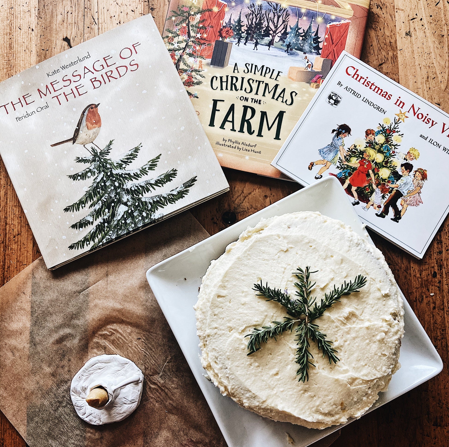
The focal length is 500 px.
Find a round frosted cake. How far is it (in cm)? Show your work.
Location: (338, 322)
Edge pixels: (256, 226), (347, 419)
Size in the image = √((347 − 256)² + (419 − 226)²) = 213 px
Actual size ≈ 24.3 cm
Distance = focal length × actual size / size in the image = 500 × 24.3 / 213 = 57.0 cm
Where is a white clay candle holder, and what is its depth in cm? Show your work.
Location: (114, 385)
Edge pixels: (76, 411), (137, 367)
Size in the image = √((137 − 76)² + (411 − 367)²) = 75 px
Actual size ≈ 9.8 cm
Distance = focal length × actual size / size in the image = 500 × 9.8 / 75 = 65.3 cm
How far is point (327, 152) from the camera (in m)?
0.676
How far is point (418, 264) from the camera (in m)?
0.675
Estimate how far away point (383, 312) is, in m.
0.570
